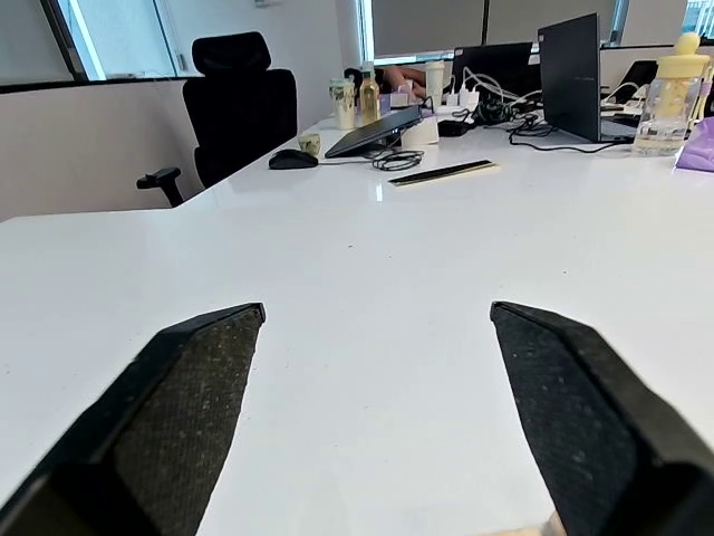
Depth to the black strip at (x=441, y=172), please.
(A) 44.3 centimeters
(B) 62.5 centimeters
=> (B)
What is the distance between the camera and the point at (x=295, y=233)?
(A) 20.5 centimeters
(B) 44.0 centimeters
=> (B)
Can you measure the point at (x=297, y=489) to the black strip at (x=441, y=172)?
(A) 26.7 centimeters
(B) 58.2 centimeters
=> (B)
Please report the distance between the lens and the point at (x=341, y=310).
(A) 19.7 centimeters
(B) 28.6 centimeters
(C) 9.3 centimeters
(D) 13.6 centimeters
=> (B)
